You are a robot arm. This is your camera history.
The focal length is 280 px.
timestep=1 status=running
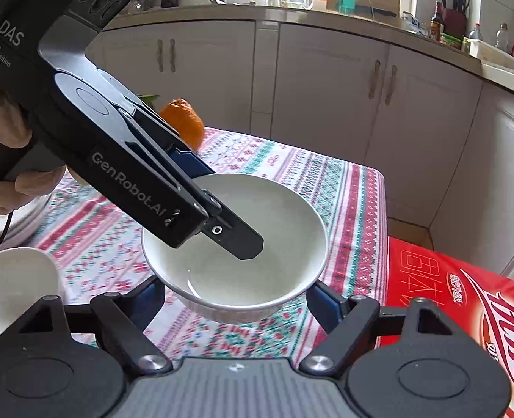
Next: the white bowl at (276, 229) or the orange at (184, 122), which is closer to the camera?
white bowl

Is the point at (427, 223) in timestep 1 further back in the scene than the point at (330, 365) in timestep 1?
yes

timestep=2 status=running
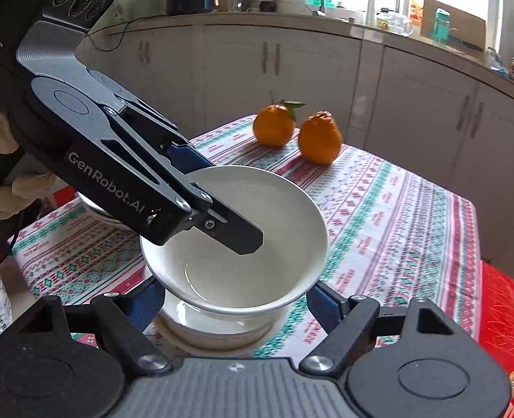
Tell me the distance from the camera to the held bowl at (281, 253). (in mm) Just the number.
173

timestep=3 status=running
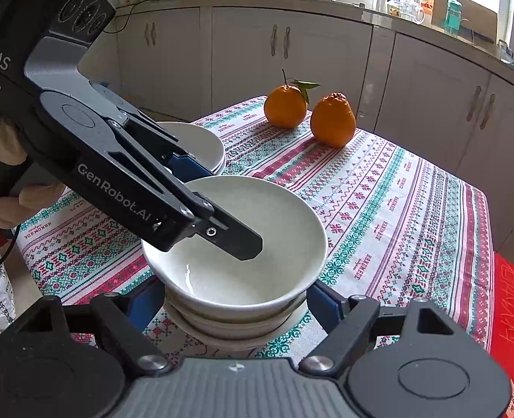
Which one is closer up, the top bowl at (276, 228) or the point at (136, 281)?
top bowl at (276, 228)

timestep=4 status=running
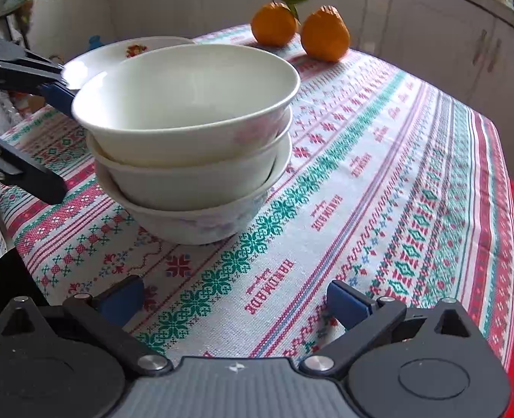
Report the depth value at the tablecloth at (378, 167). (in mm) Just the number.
240

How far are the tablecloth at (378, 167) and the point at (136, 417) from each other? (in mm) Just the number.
254

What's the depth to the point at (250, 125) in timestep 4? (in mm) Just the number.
99

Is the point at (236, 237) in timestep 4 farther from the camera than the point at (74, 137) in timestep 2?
yes

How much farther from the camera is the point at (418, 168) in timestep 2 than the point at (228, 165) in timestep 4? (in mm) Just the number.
892

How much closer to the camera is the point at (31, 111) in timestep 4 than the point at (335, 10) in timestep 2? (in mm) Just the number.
408

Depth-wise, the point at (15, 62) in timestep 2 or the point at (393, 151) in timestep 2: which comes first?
point at (15, 62) in timestep 2

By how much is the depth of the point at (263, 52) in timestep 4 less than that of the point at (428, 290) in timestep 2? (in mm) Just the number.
141

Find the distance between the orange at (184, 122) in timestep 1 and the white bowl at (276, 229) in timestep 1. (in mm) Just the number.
300

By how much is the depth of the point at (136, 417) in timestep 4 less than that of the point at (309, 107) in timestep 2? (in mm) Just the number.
1101

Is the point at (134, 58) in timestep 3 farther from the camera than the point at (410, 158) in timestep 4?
yes

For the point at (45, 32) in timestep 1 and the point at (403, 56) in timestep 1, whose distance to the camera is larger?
point at (403, 56) in timestep 1

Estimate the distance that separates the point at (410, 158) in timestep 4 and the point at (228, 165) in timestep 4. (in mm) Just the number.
226

